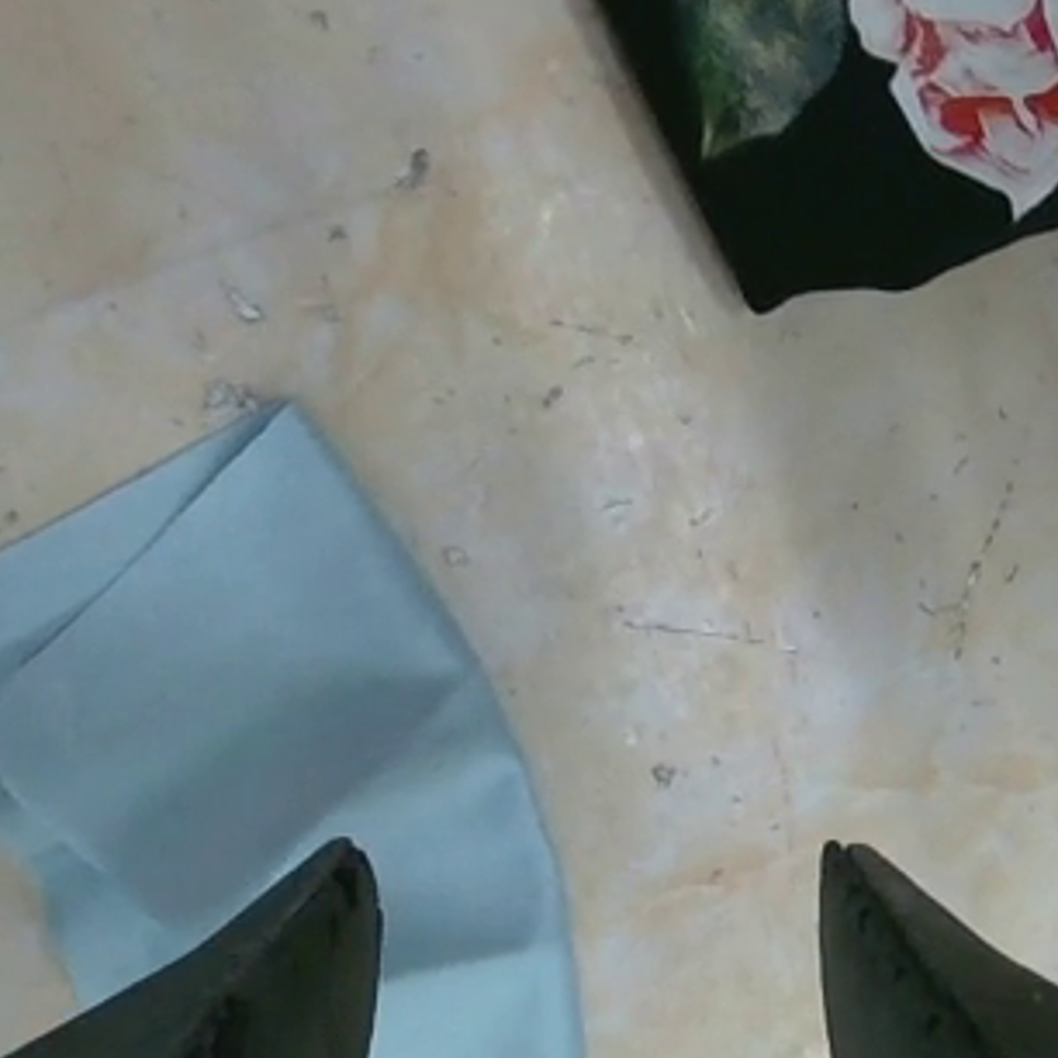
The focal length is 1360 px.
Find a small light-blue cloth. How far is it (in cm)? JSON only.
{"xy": [209, 679], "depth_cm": 19.6}
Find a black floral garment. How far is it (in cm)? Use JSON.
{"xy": [907, 74], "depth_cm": 19.2}
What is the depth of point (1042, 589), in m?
0.245
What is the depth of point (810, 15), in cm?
18.7
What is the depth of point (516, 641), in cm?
21.2
